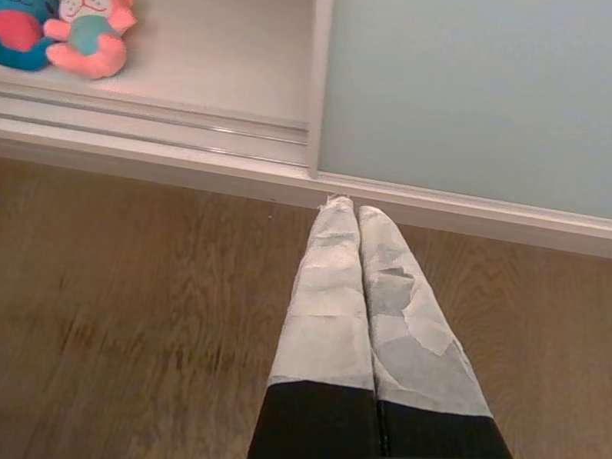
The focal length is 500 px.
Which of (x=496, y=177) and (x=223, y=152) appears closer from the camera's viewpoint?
(x=496, y=177)

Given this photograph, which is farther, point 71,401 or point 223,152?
point 223,152

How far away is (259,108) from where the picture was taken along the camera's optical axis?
0.777 m

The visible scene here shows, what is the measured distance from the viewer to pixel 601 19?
45.3 centimetres

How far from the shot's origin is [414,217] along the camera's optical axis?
0.769 meters

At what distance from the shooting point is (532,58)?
50.0cm

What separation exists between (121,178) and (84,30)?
0.739ft

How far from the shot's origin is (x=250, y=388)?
65.7 centimetres

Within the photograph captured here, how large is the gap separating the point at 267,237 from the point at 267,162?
0.114 m

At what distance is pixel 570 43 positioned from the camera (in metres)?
0.479

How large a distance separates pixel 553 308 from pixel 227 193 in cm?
53.0

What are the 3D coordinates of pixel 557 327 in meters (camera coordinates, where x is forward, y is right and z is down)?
(0.724, 0.371, 0.145)

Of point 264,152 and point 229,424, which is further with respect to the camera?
point 264,152

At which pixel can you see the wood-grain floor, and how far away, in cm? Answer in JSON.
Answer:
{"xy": [121, 314], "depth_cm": 69.6}

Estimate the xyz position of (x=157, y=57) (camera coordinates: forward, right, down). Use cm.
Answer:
(81.5, -24.3, -28.0)

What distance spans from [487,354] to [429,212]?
0.223 meters

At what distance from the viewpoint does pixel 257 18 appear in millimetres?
866

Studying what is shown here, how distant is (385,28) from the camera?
19.68 inches
